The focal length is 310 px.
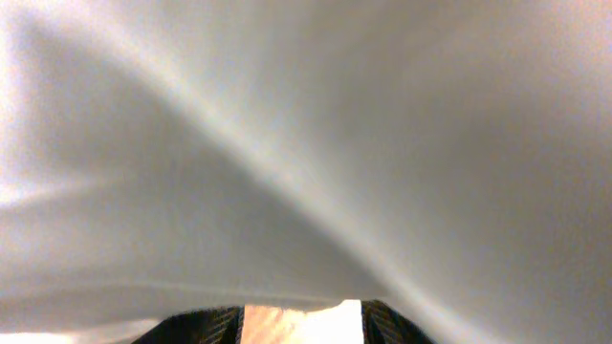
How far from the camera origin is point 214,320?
0.065 metres

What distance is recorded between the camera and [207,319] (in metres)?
0.062

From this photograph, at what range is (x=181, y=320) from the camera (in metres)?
0.059

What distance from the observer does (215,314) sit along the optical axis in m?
0.067
